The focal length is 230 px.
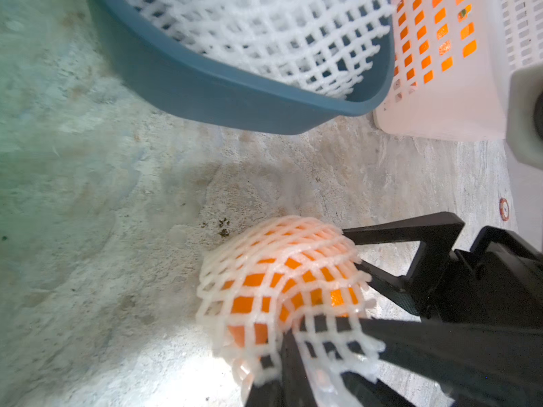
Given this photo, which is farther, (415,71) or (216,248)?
(415,71)

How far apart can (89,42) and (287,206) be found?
0.133 metres

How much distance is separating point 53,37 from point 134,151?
0.177ft

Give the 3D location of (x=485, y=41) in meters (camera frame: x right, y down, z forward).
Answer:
(0.126, -0.089, 0.131)

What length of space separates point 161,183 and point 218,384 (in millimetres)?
112

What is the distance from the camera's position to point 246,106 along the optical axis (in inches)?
4.36

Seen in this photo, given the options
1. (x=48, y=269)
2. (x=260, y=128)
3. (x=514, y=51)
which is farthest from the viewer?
(x=514, y=51)

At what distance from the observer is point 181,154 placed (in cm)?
13.2

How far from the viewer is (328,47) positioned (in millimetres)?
120

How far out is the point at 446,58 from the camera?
15.4cm

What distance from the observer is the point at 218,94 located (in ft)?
0.329

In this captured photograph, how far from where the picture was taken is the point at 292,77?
0.117 metres

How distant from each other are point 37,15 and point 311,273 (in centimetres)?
16.0

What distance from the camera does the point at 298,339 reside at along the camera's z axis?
0.272 ft

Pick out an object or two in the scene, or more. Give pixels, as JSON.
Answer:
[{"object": "white diamond-mesh foam net", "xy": [282, 247]}]

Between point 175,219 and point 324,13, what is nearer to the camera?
point 324,13

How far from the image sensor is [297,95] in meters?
0.100

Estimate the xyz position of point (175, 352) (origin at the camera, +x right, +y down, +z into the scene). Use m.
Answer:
(-0.051, 0.075, 0.122)
